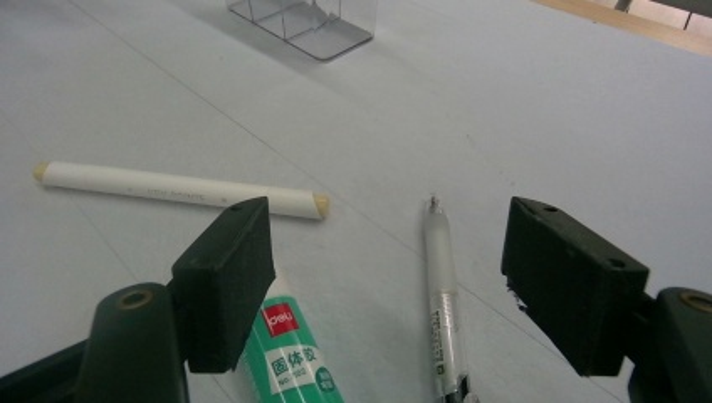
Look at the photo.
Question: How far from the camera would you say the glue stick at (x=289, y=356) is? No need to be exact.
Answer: 11 centimetres.

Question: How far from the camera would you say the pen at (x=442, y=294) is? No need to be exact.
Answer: 14 centimetres.

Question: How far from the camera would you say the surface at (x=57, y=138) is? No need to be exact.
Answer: 21 centimetres.

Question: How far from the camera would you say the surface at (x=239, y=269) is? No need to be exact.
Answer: 8 centimetres.

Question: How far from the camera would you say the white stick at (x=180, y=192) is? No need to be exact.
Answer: 17 centimetres.

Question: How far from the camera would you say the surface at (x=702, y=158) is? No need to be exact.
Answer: 21 centimetres.

